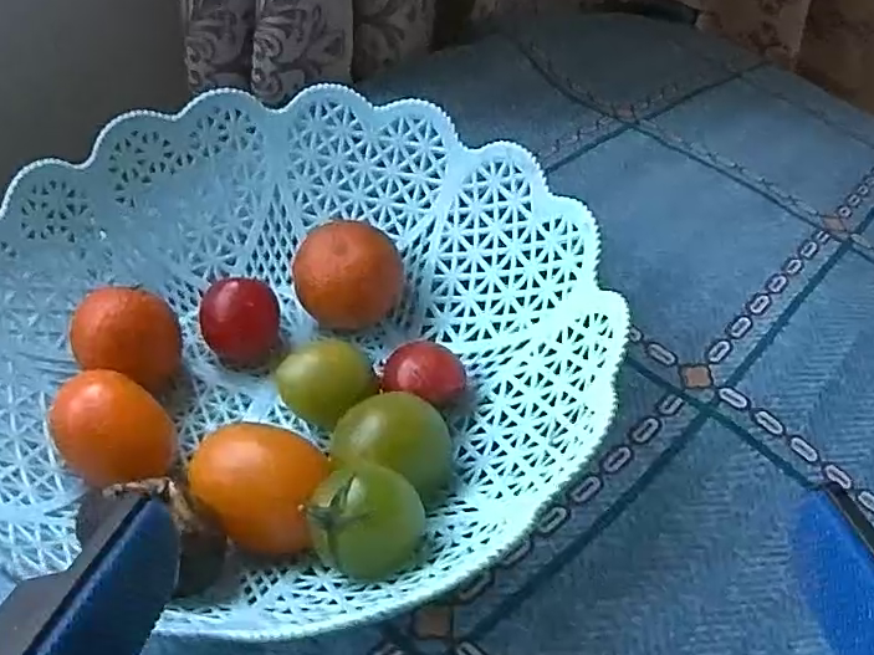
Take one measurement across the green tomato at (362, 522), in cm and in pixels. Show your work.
True size ≈ 2.8 cm
Edges: (312, 532), (423, 511)
Apparent size = √((423 - 312)² + (532 - 511)²) = 113 px
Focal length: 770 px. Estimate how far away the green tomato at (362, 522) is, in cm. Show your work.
Depth = focal length × true size / apparent size = 770 × 2.8 / 113 = 19.1 cm
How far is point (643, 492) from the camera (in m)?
0.234
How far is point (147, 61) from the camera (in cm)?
39.3
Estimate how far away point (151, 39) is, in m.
0.388
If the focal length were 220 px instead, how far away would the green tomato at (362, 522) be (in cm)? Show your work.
Depth = focal length × true size / apparent size = 220 × 2.8 / 113 = 5.5 cm
